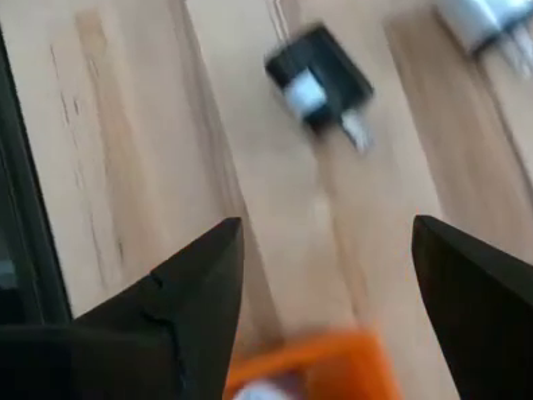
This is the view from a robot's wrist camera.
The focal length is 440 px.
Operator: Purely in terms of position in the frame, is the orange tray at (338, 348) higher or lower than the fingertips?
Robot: lower
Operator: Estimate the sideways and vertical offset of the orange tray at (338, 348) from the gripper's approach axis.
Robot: 0.3 centimetres to the right / 5.9 centimetres down
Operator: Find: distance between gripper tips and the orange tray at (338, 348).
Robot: approx. 6.3 centimetres
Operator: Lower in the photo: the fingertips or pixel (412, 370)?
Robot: pixel (412, 370)
